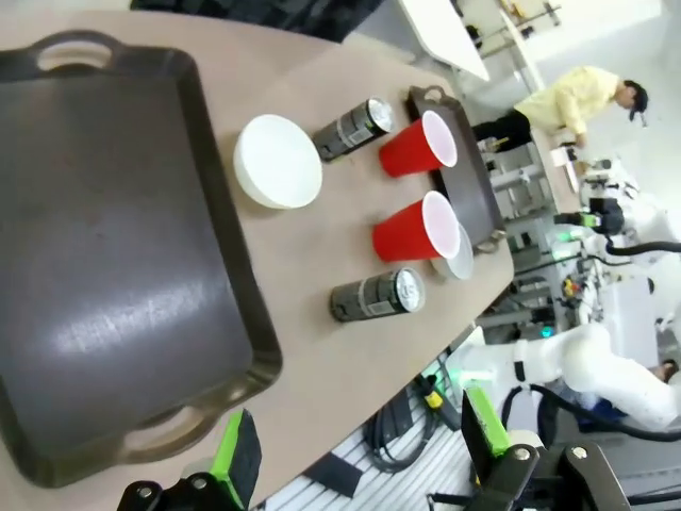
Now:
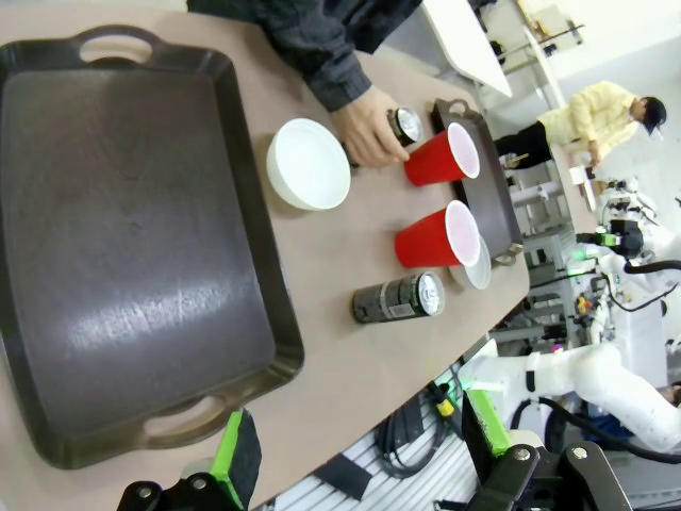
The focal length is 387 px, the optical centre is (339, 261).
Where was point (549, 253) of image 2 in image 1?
[533, 236]
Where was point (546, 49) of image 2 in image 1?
[523, 32]
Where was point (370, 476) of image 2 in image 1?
[361, 472]
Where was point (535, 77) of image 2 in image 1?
[513, 60]
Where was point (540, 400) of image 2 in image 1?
[530, 388]
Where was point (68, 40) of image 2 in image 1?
[26, 50]
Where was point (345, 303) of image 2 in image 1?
[323, 302]
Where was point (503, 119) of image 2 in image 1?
[482, 103]
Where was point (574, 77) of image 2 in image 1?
[552, 58]
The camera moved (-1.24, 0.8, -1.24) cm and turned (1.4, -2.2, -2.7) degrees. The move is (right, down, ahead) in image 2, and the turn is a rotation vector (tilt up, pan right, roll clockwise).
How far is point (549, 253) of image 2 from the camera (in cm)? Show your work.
In image 1: (533, 236)
Lens distortion: too large to triangulate
Depth by eye ≈ 226.7 cm
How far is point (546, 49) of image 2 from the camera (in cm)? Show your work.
In image 1: (523, 32)
Lens distortion: too large to triangulate
Depth by eye ≈ 332.9 cm
